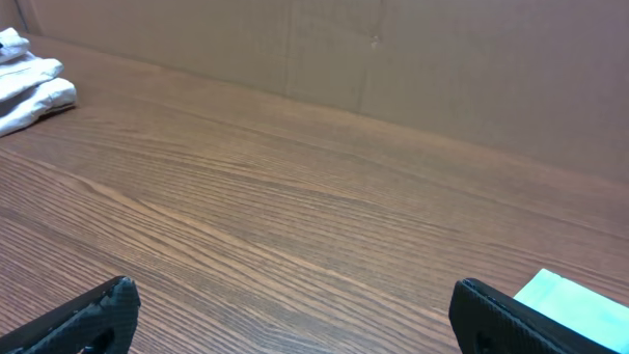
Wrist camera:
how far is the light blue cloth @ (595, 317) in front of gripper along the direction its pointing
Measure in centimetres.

Approx. 14.9 centimetres.

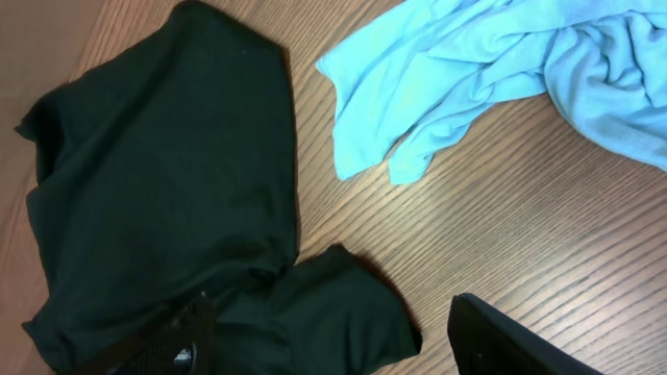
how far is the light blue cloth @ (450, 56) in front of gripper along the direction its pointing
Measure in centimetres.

Approx. 20.2 centimetres.

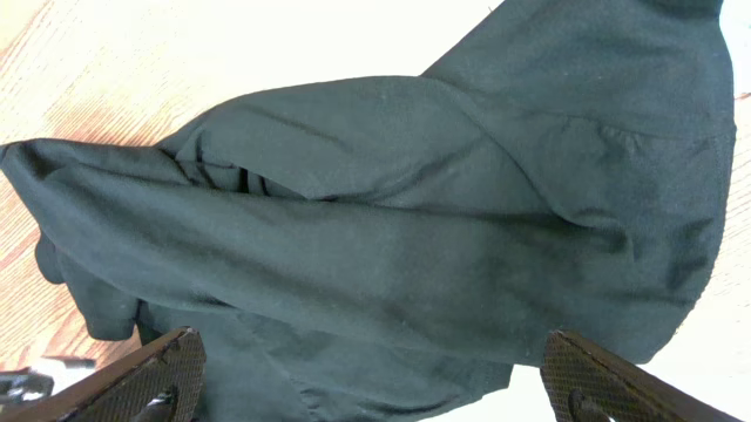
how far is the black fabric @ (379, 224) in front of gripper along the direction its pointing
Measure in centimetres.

Approx. 19.1 centimetres.

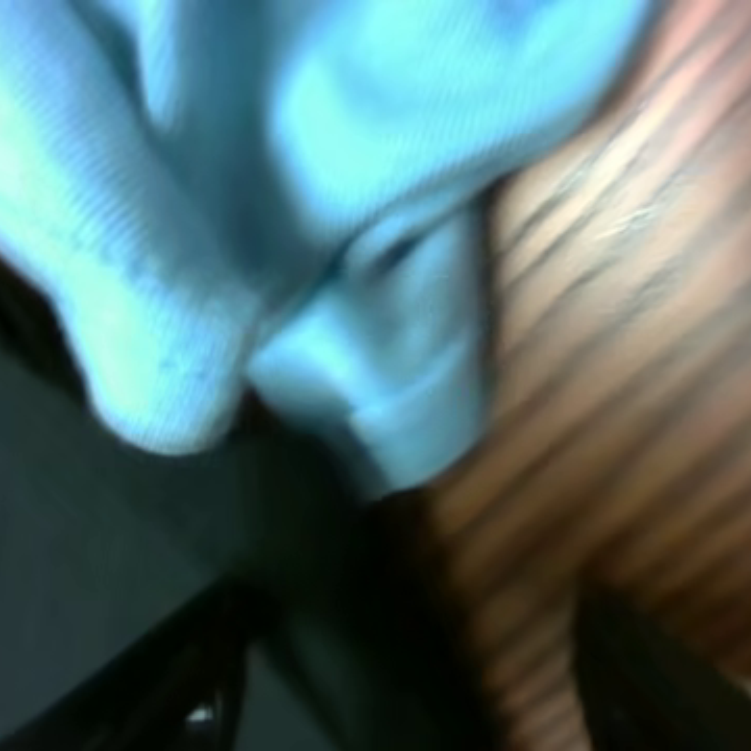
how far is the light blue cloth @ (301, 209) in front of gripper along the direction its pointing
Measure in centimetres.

Approx. 0.5 centimetres.

